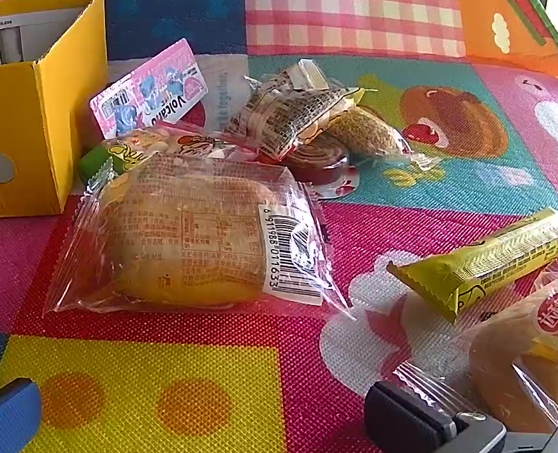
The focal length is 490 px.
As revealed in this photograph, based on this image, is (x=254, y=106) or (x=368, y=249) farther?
(x=254, y=106)

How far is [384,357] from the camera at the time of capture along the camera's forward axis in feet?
0.58

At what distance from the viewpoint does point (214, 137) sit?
0.829ft

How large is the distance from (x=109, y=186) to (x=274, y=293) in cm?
7.7

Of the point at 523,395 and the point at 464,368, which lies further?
the point at 464,368

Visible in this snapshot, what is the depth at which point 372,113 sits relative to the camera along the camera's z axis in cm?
35.0

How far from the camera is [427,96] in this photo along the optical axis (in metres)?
0.36

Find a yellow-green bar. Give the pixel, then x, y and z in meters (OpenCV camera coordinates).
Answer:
[494,262], at (0.092, 0.013, 0.195)

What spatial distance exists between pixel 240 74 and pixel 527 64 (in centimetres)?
27.6

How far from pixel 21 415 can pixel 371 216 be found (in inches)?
7.52

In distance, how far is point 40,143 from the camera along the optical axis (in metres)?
0.20

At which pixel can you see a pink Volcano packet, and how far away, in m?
(152, 90), 0.293 m

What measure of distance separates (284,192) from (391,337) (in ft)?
0.23

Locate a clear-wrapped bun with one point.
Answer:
(195, 239)

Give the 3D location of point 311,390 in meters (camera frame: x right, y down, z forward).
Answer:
(0.012, 0.055, 0.161)

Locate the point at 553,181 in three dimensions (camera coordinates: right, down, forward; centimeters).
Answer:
(18.9, -3.4, 30.2)

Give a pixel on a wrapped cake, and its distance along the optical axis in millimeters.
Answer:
(554, 359), 137 millimeters

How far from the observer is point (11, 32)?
0.30 m

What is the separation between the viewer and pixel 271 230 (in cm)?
17.4

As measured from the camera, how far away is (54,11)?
0.32 metres

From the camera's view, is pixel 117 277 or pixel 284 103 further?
pixel 284 103
